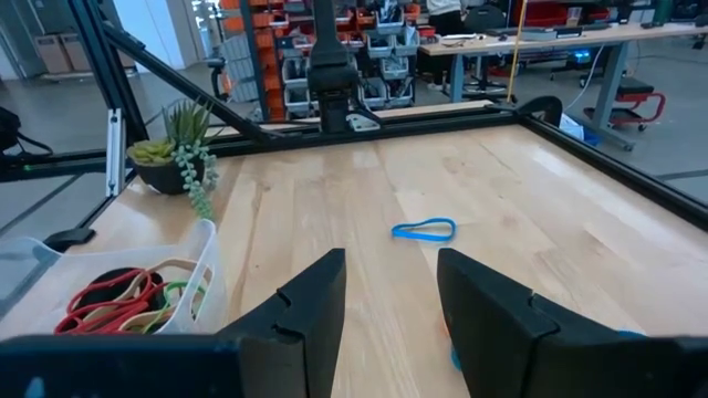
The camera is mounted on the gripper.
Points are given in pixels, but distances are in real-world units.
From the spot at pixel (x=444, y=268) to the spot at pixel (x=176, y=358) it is 7.6 centimetres.
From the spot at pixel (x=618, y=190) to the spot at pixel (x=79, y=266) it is 65.9 centimetres.
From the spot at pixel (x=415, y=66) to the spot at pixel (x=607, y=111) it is 149.6 centimetres.
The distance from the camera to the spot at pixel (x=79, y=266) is 39.8 centimetres.
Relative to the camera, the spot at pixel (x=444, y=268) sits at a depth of 9.9 centimetres.
